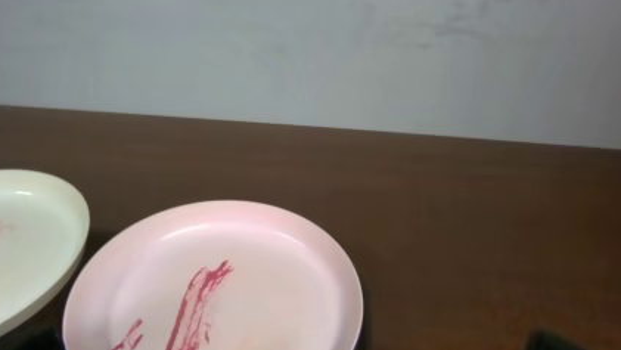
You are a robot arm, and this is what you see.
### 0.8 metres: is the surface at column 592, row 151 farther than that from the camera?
No.

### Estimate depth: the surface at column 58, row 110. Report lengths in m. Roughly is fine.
0.65 metres.

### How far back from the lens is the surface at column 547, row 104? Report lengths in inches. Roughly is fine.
24 inches.

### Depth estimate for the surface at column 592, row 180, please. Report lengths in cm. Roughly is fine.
55 centimetres.

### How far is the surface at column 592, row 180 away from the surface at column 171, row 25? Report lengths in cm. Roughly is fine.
52 centimetres.

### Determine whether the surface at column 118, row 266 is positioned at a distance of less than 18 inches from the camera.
Yes.

